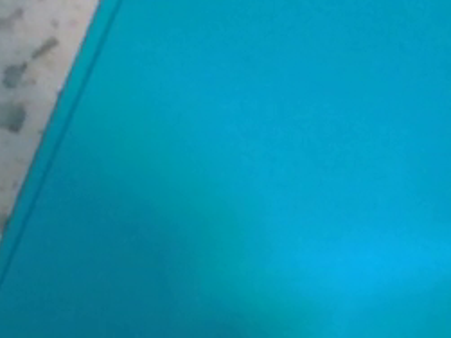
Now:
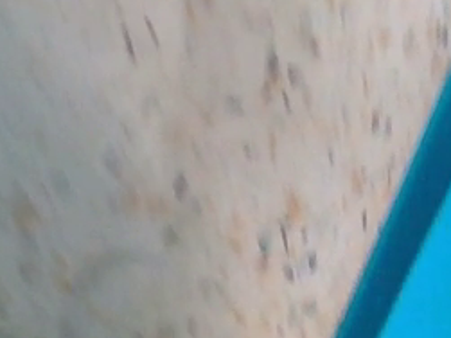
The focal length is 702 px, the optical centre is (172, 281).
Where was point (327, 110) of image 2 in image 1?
out of view
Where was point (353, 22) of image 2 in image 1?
out of view
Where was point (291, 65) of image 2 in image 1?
out of view
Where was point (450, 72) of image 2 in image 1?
out of view
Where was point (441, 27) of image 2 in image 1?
out of view
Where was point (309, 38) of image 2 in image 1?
out of view
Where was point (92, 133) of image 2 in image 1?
out of view
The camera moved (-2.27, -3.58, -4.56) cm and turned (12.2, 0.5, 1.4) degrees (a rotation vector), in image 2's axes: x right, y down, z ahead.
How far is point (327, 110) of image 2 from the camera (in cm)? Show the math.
Match in image 1: out of view, so can't triangulate
Estimated depth ≈ 9.7 cm
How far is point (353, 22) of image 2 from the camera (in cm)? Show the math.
Match in image 1: out of view, so can't triangulate
Estimated depth ≈ 9.6 cm
